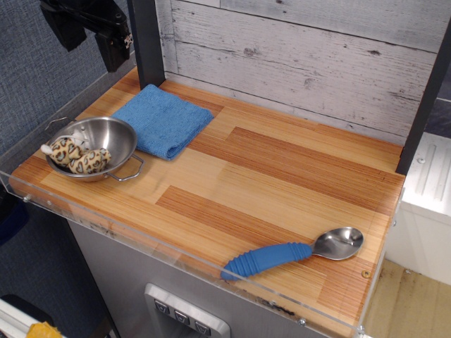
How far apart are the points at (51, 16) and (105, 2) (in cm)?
5.9
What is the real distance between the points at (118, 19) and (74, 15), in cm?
5.5
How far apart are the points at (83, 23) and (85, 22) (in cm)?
0.4
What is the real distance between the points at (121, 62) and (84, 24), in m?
0.047
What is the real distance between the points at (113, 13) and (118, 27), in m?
0.011
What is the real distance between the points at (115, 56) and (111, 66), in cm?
1.4
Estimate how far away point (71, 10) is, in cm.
36.0
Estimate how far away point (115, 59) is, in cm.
38.8
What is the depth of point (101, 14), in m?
0.356
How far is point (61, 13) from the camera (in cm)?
39.0
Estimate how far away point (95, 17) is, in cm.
35.6
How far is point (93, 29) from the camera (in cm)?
38.1
